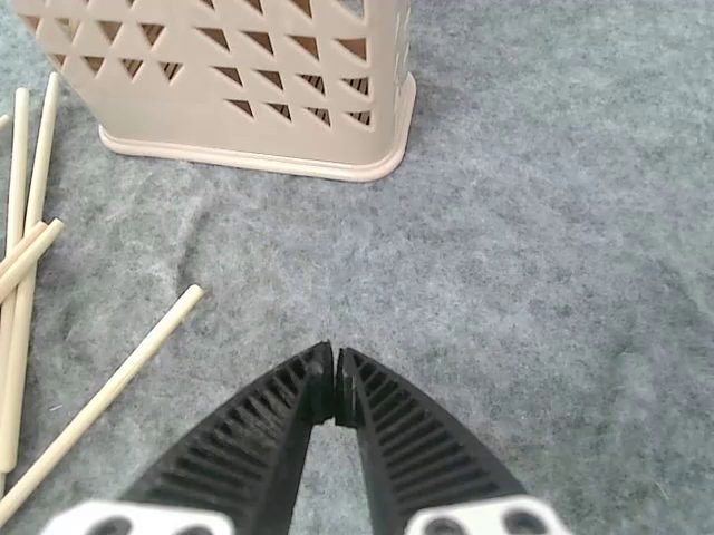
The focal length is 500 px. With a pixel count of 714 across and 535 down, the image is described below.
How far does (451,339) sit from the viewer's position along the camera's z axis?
0.182 metres

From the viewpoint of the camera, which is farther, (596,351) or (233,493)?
(596,351)

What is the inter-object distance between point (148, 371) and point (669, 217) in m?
0.206

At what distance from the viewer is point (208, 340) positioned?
0.185 metres

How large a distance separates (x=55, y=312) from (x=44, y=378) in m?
0.026

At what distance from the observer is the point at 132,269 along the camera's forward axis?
0.658ft

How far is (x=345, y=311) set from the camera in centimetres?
18.9

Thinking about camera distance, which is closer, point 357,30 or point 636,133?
point 357,30

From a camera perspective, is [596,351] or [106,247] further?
[106,247]

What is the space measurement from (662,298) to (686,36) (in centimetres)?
14.6

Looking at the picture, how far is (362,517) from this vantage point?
6.21 inches

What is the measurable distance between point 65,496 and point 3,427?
3.4 cm

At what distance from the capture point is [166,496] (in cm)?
8.0

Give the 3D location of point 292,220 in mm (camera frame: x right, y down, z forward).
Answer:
(-31, -20, 207)

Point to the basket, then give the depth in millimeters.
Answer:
[258, 100], 189 millimeters

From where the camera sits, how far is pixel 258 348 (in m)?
0.183

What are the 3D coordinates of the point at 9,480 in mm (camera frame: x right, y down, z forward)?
(-122, 72, 169)

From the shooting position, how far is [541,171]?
0.212 metres
